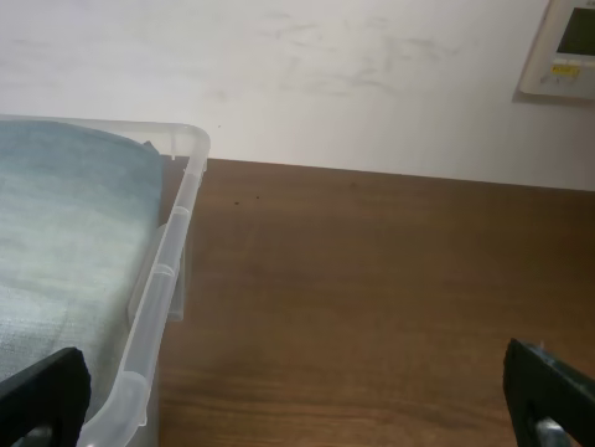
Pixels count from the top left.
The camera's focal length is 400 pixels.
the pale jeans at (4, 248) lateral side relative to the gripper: left
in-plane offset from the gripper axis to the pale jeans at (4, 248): 13.9 cm to the left / 2.4 cm down
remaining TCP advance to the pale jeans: 10.4 cm
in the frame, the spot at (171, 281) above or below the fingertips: above
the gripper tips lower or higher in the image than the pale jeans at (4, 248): lower
